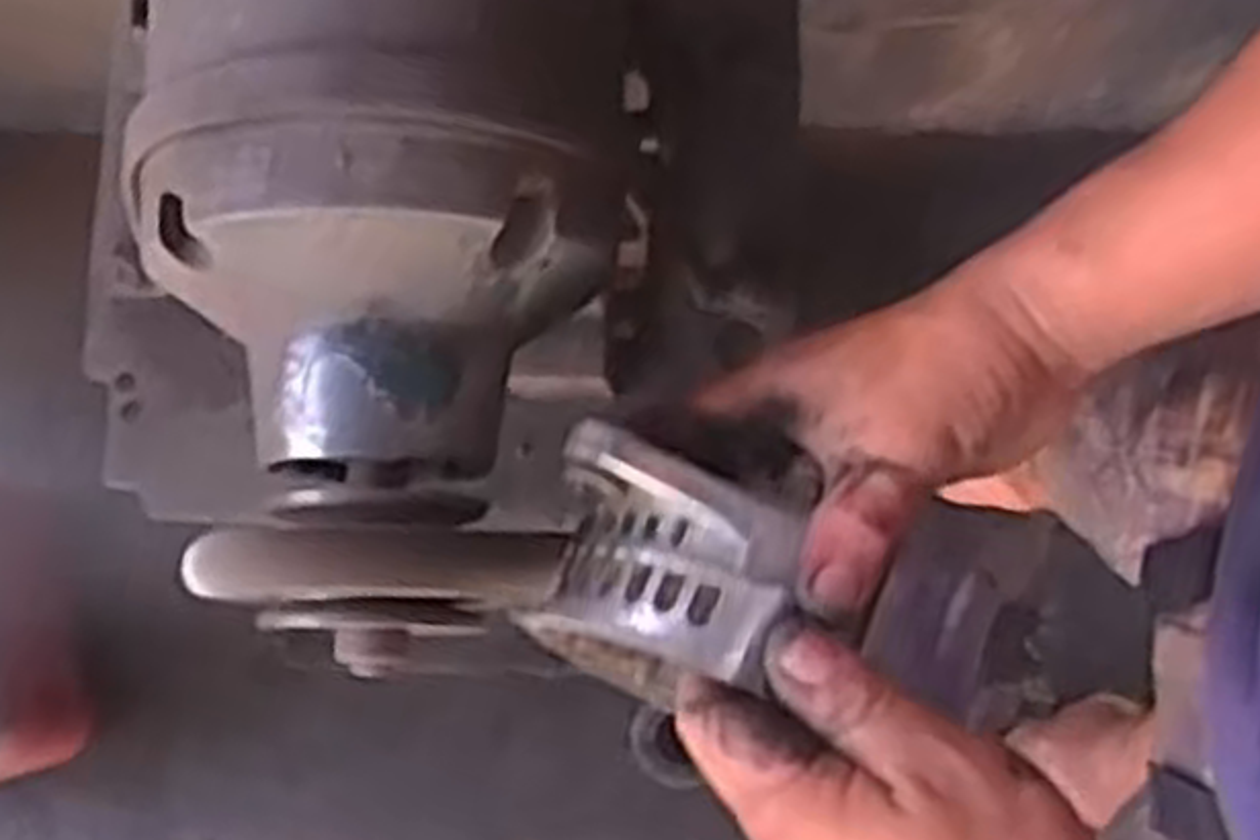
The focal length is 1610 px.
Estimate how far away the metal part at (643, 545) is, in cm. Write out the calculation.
Endpoints: (563, 469), (801, 559)
Real size ≈ 8.1 cm
Size in the image = √((801 - 563)² + (559 - 469)²) = 254 px
Depth = focal length × real size / size in the image = 1610 × 8.1 / 254 = 51.3 cm
